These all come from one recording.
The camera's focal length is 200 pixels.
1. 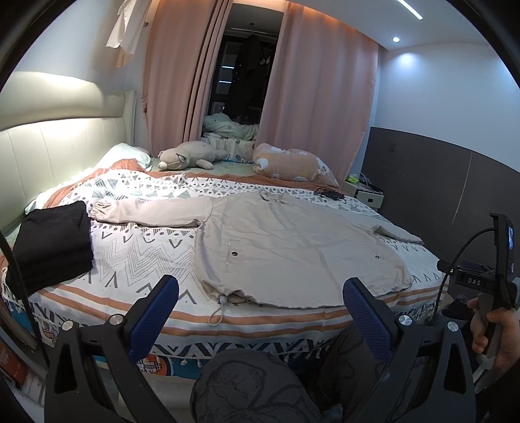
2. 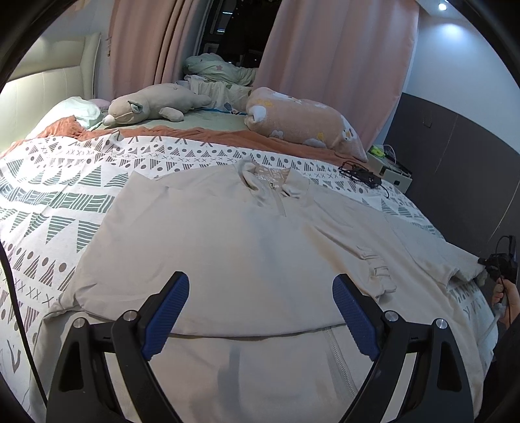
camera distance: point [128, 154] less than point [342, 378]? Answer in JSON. {"value": false}
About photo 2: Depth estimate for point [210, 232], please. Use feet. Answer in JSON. {"value_ft": 0.9}
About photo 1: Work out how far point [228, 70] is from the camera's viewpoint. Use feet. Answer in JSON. {"value_ft": 6.6}
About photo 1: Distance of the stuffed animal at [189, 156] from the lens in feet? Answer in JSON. {"value_ft": 4.3}
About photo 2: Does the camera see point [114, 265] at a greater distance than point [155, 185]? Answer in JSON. {"value": false}
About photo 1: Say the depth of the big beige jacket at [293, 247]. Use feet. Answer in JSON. {"value_ft": 1.8}
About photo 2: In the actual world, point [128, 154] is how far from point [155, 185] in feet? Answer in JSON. {"value_ft": 0.7}
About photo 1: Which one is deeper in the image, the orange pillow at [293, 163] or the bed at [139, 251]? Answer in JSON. {"value": "orange pillow"}
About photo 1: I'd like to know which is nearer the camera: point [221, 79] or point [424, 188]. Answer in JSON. {"value": "point [424, 188]"}
